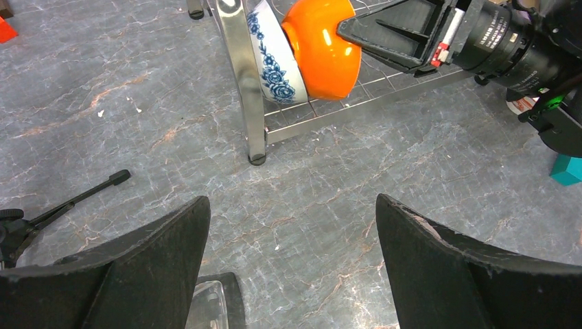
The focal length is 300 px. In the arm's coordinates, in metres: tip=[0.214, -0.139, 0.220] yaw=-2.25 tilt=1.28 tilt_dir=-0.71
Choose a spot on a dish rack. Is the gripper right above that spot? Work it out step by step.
Dish rack: pixel (275, 121)
Where the gripper would land: (276, 251)
Offset right in the picture ~ -0.005 m
Offset up in the picture ~ 0.171 m
Picture right, in the arm's axes = (cos(yaw), sin(yaw)) = (cos(-2.25), sin(-2.25)) = (-0.628, -0.778)
Picture up, in the arm's axes = (-sin(yaw), cos(yaw)) = (0.778, -0.628)
Move = offset right * picture right + offset up * picture up = -0.005 * (-0.628, -0.778) + 0.171 * (0.778, -0.628) = (0.136, -0.103) m
Goal = tip + move = (0.214, -0.139) + (0.136, -0.103) = (0.350, -0.242) m
Distance to move = sqrt(0.136**2 + (-0.103)**2) = 0.171 m
Lined up (within 0.02 m)? 0.171 >= 0.02, so no
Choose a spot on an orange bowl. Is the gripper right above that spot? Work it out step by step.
Orange bowl: pixel (328, 56)
Where the gripper would land: (276, 251)
Offset right in the picture ~ 0.041 m
Offset up in the picture ~ 0.160 m
Picture right, in the arm's axes = (cos(yaw), sin(yaw)) = (cos(-2.25), sin(-2.25)) = (-0.628, -0.778)
Picture up, in the arm's axes = (-sin(yaw), cos(yaw)) = (0.778, -0.628)
Move = offset right * picture right + offset up * picture up = 0.041 * (-0.628, -0.778) + 0.160 * (0.778, -0.628) = (0.099, -0.132) m
Goal = tip + move = (0.214, -0.139) + (0.099, -0.132) = (0.313, -0.271) m
Distance to move = sqrt(0.099**2 + (-0.132)**2) = 0.165 m
Lined up (within 0.02 m)? 0.165 >= 0.02, so no
